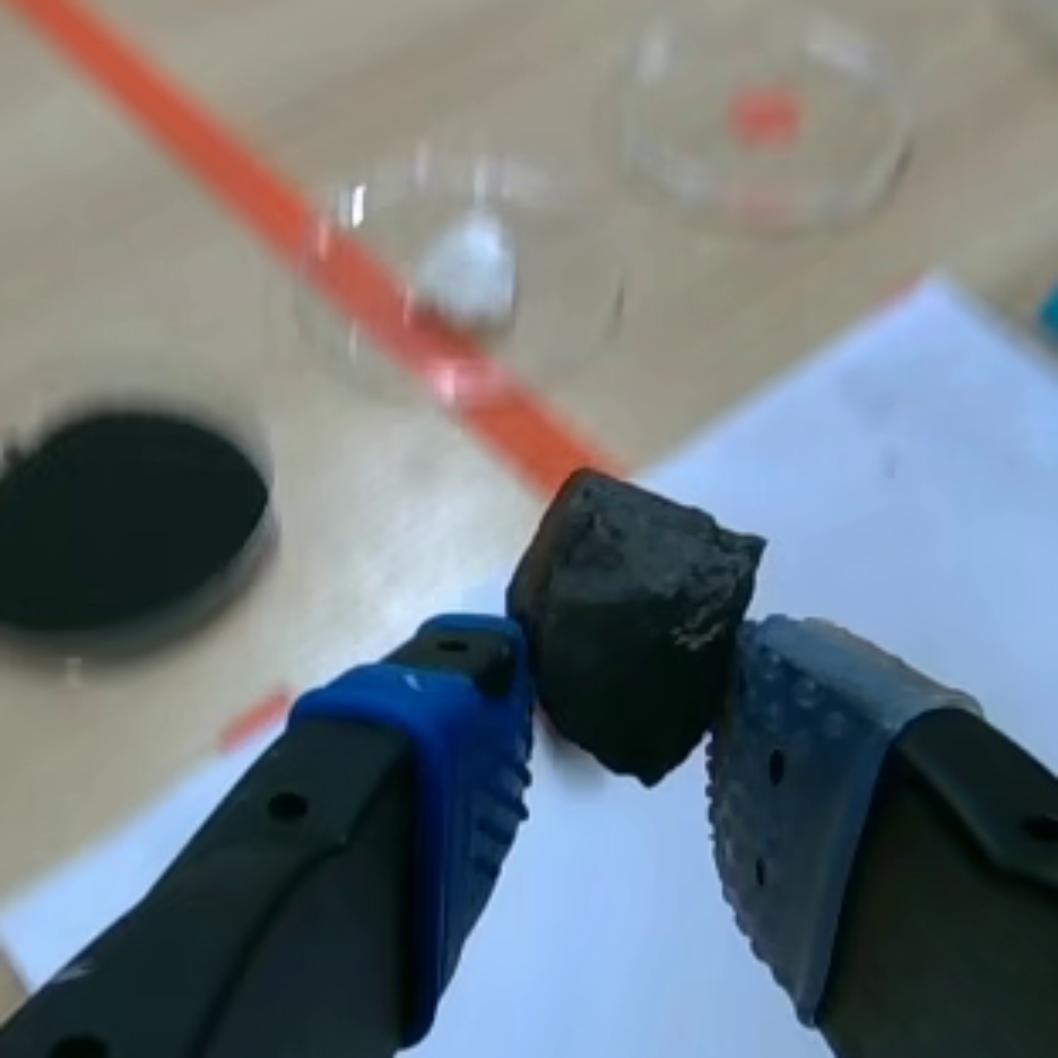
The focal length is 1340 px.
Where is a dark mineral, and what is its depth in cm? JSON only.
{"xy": [639, 625], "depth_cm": 13.3}
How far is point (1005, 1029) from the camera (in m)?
0.096
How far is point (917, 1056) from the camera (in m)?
0.109
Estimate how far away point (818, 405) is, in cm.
34.3
